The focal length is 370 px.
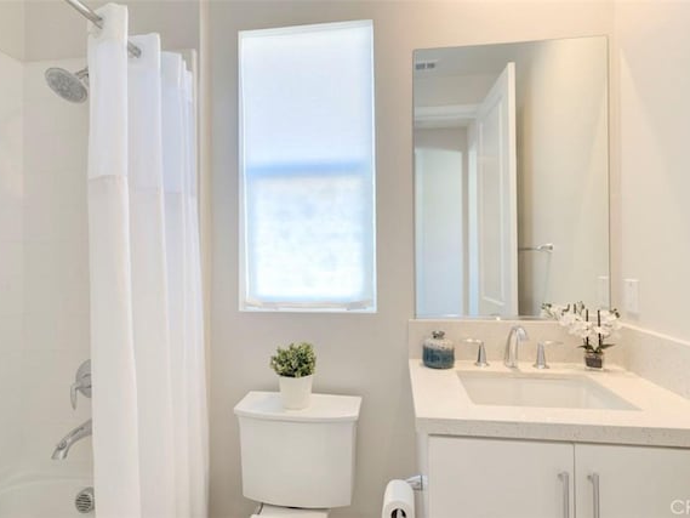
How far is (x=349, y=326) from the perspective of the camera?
1.52 meters

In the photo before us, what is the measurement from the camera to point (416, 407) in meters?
0.97

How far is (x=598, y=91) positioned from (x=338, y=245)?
1167mm

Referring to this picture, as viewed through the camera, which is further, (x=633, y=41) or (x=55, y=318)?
(x=55, y=318)

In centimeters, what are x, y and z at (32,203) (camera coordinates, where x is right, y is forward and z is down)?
(-139, 166, -25)

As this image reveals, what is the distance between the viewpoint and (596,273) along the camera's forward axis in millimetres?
1399

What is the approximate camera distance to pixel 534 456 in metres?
0.87

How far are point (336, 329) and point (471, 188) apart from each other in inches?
31.2

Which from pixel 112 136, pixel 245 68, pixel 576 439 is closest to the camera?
pixel 576 439

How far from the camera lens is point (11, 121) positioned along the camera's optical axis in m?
1.63

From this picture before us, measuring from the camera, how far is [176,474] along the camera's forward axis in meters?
1.29

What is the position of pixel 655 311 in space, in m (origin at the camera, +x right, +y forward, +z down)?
(0.99, 1.16, 0.17)

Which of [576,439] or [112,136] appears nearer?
[576,439]

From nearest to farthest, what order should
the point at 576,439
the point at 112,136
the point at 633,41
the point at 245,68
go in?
1. the point at 576,439
2. the point at 112,136
3. the point at 633,41
4. the point at 245,68

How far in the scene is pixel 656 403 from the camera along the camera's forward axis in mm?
980

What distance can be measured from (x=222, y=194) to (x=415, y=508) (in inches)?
54.9

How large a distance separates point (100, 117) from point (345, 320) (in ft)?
3.50

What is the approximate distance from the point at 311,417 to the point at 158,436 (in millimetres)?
503

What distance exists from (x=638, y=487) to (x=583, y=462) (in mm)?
124

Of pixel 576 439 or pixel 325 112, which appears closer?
pixel 576 439

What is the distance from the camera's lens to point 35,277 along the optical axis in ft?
5.44

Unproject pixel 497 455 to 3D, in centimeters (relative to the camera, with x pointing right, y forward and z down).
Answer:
(37, 88, 47)

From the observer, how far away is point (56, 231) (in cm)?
165
